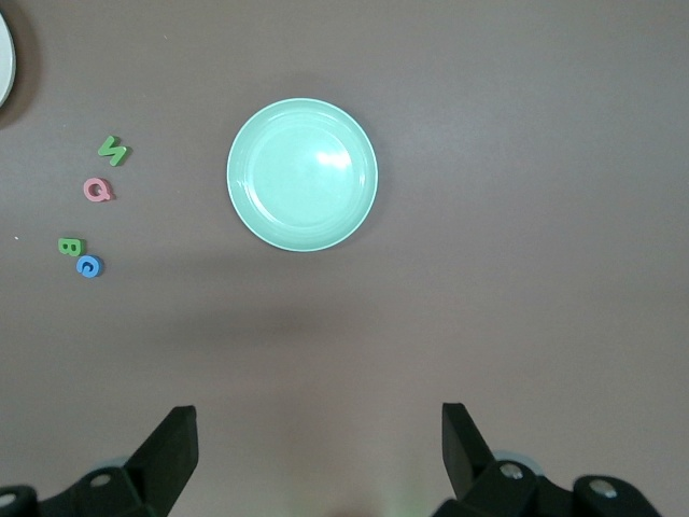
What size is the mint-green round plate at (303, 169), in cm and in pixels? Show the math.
Actual size ≈ 19.7 cm
Opposite edges: (248, 120), (355, 228)
Apparent size = √((355 − 248)² + (228 − 120)²) = 152 px
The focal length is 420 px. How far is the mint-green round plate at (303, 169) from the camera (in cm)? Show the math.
Depth = focal length × actual size ÷ apparent size = 420 × 19.7 ÷ 152 = 54.4 cm
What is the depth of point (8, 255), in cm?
59.5
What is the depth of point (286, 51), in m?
0.54
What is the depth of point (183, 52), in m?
0.55
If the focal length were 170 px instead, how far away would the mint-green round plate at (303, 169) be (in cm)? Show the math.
Depth = focal length × actual size ÷ apparent size = 170 × 19.7 ÷ 152 = 22.0 cm
